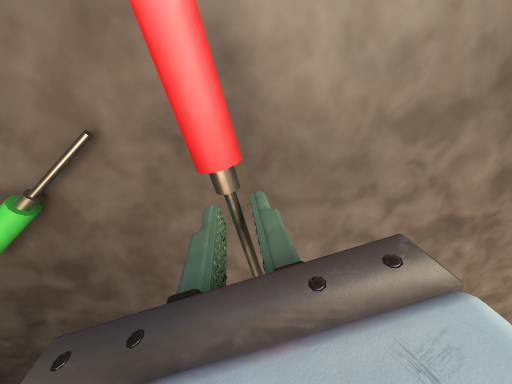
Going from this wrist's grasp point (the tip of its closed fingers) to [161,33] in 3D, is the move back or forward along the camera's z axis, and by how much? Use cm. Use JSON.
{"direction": "back", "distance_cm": 6.4}

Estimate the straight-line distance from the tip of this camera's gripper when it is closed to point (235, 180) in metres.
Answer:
0.031

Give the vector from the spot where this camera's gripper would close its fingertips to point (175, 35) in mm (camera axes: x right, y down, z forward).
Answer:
(-20, -78, -63)

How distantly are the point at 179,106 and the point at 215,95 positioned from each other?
18 mm

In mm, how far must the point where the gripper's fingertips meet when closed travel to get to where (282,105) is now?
134

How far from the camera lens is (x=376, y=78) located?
8.84 inches

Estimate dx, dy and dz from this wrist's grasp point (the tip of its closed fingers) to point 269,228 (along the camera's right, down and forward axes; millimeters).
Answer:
(20, 5, -47)

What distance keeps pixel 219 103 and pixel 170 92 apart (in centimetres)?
2.3

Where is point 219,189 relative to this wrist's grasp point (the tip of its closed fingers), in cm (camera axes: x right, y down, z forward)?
(-0.9, -1.5, -2.5)

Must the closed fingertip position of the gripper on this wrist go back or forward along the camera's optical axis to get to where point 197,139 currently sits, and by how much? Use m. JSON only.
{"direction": "back", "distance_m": 0.044}

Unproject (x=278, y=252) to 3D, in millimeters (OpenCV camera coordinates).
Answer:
(9, 25, 88)

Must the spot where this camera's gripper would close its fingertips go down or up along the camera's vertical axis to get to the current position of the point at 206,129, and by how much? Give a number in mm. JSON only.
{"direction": "up", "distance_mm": 44}

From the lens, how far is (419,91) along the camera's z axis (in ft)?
0.773

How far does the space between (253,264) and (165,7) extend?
5.92 inches

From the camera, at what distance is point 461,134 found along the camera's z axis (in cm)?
26.4

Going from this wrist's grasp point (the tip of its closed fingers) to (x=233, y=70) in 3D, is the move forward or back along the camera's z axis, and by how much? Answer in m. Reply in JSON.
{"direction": "forward", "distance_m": 0.054}

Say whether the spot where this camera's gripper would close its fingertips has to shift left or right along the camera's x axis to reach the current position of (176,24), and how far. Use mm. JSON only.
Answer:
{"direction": "left", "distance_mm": 19}

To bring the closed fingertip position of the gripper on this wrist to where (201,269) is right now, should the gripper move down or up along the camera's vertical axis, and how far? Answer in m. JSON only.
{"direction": "down", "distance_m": 0.020}

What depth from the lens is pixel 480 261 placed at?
1.210 ft

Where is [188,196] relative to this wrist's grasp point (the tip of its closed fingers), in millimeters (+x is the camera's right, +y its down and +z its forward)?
(-68, -8, 102)
